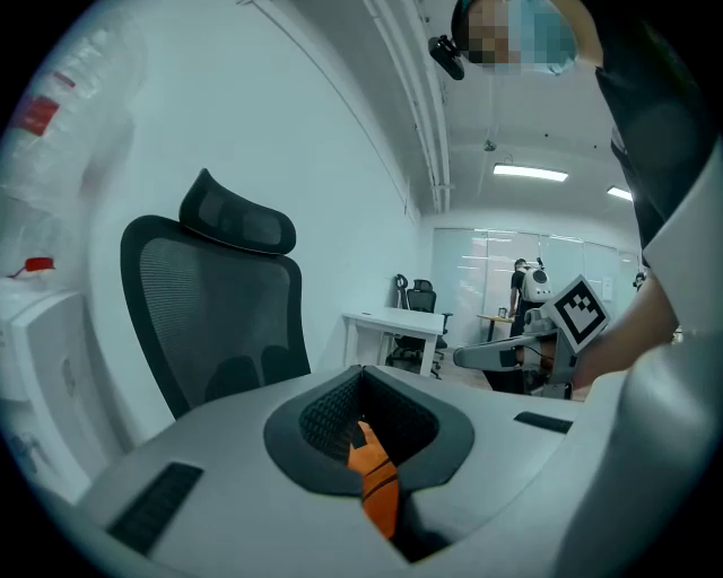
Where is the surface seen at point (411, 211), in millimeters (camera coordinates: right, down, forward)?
(809, -1237, 2673)

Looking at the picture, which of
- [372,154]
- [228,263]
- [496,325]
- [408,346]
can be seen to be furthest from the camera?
[496,325]

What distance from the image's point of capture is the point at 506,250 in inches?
111.90

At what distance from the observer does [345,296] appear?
1127 mm

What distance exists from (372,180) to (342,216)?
1.973 ft

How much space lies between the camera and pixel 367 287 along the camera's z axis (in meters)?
1.431

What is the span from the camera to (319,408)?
0.068 m

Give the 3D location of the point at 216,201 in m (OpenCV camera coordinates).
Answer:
(-0.343, -0.197, 0.302)

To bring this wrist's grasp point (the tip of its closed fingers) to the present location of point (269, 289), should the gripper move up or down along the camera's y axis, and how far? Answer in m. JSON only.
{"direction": "up", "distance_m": 0.041}

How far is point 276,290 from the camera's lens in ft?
1.692

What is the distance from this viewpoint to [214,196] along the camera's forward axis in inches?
11.46

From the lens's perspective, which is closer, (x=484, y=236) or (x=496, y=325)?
(x=496, y=325)

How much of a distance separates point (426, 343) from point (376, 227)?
105.9cm

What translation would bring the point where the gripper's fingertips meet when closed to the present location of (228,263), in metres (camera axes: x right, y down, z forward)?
(-0.338, -0.107, 0.246)

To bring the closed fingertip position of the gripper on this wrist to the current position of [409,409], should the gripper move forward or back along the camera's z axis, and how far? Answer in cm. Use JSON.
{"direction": "back", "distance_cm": 4.3}

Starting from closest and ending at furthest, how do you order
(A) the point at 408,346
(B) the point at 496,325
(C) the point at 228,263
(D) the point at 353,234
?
(C) the point at 228,263 < (D) the point at 353,234 < (A) the point at 408,346 < (B) the point at 496,325

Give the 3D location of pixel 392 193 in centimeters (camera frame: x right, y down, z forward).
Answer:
(33.3, -105.0, 179.9)

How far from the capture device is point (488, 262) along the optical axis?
2.987 meters

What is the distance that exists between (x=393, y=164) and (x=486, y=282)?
279.6 centimetres

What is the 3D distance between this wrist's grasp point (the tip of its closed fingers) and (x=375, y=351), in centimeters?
166.1

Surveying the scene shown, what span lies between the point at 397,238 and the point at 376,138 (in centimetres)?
112.0

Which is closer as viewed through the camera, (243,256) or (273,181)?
(243,256)

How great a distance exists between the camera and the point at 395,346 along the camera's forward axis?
2.220m

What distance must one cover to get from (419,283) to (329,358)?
1.864 m

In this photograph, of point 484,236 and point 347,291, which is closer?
point 347,291

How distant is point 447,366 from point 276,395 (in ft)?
9.581

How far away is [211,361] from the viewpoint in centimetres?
26.3
